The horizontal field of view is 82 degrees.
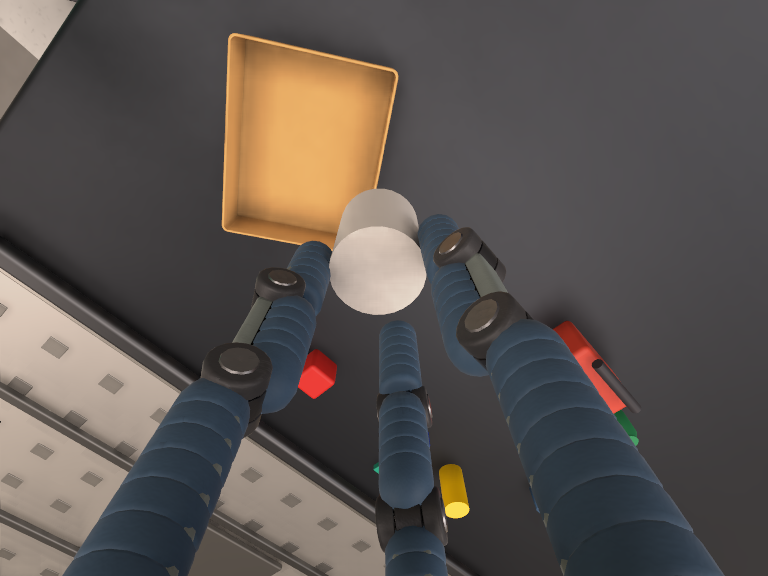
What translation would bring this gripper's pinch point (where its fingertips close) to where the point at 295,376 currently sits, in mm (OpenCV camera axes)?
(-21, 20, -61)

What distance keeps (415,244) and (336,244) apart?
2.9cm

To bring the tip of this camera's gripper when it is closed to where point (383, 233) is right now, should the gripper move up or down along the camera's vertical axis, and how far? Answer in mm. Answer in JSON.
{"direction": "up", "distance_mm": 21}

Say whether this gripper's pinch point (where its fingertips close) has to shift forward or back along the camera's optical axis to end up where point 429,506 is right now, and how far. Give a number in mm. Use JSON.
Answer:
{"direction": "back", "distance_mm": 49}

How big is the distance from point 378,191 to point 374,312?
5.7 cm

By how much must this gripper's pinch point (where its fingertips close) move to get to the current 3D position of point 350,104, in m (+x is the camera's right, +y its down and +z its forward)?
(-0.041, -0.225, 0.368)

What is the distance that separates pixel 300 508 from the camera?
1.989 meters

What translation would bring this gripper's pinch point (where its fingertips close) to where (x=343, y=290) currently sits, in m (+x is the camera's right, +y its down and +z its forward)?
(-0.015, -0.001, -0.002)

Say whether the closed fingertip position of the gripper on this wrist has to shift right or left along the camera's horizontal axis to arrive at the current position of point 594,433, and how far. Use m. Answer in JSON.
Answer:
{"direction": "right", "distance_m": 0.029}

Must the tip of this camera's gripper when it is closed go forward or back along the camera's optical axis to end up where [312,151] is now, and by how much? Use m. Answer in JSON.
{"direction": "forward", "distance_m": 0.394}

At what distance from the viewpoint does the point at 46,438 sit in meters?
1.779

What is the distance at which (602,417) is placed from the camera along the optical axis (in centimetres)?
6.2

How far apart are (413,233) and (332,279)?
0.114 feet

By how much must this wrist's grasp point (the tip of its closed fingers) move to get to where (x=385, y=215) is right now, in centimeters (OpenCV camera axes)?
(0.1, -2.9, -0.2)

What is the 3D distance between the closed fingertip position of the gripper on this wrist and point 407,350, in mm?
24

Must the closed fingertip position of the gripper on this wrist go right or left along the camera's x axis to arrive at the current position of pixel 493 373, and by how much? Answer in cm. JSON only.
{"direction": "right", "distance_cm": 2.1}

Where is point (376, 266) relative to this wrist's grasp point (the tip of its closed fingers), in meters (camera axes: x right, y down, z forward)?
(-0.003, -0.010, -0.006)

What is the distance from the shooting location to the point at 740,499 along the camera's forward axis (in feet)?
2.899

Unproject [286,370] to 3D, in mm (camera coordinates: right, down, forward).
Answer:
(-23, 20, 104)

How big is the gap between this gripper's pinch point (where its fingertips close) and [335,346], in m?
0.551
